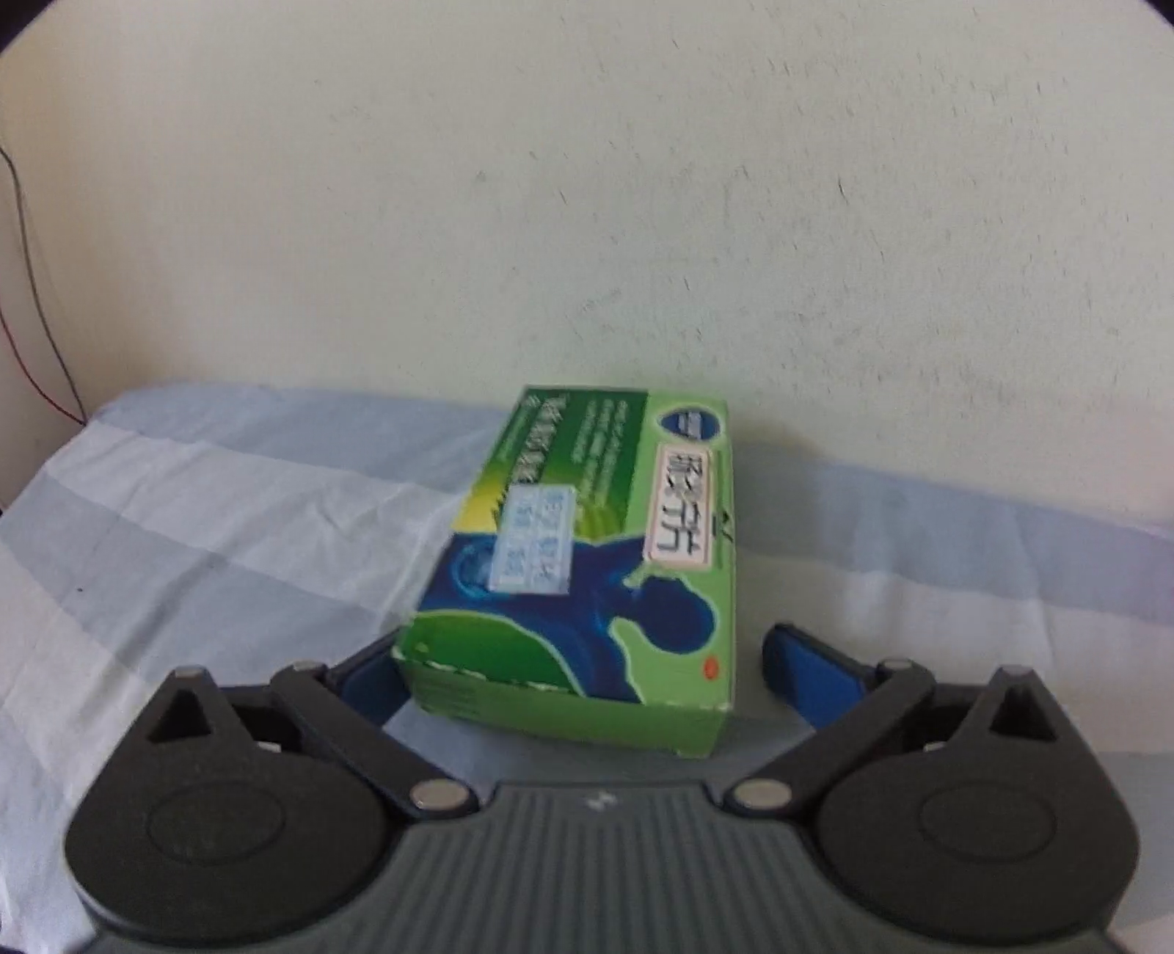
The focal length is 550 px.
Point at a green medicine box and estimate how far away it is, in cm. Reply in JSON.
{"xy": [588, 558], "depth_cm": 14.3}
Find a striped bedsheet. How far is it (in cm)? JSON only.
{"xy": [183, 528], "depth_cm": 19.4}
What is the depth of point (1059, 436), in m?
0.17
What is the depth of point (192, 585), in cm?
17.0
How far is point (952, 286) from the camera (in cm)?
14.9
